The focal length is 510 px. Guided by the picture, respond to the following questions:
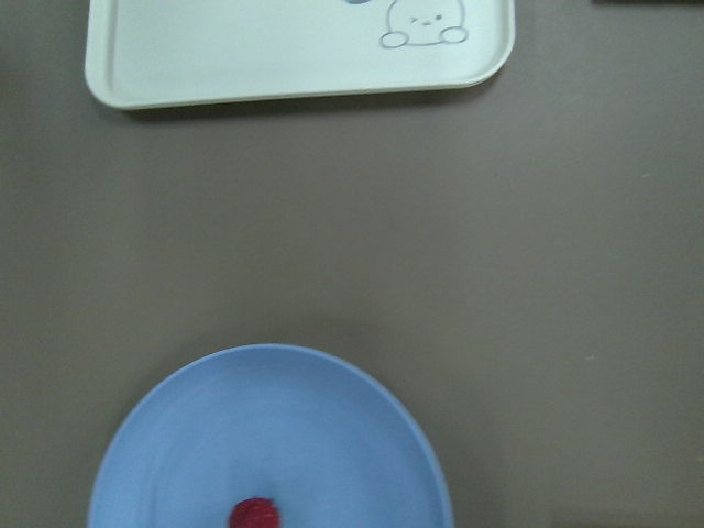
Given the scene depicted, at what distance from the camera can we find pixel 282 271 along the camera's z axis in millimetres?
347

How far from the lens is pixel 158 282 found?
0.357 m

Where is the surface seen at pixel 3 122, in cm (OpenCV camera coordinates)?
(-27.0, -10.8, 39.1)

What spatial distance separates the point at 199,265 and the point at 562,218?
0.245 meters

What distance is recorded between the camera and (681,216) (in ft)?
1.043

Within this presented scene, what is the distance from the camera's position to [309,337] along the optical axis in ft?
1.109

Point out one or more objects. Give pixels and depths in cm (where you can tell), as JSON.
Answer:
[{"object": "strawberry", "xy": [256, 515]}, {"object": "round blue plate", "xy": [275, 429], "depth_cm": 33.0}]

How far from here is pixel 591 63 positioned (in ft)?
1.109

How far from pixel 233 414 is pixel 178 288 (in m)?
0.094

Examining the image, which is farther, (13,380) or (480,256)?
(13,380)

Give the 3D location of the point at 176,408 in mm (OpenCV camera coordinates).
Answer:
(-113, 94, 326)

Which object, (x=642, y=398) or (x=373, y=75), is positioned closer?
(x=642, y=398)

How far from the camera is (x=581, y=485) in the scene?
30.5cm

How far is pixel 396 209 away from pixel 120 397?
0.229 meters

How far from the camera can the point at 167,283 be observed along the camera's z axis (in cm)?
35.6

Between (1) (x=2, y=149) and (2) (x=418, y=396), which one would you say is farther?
(1) (x=2, y=149)

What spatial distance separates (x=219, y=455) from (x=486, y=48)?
324mm

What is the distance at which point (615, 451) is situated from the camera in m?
0.305
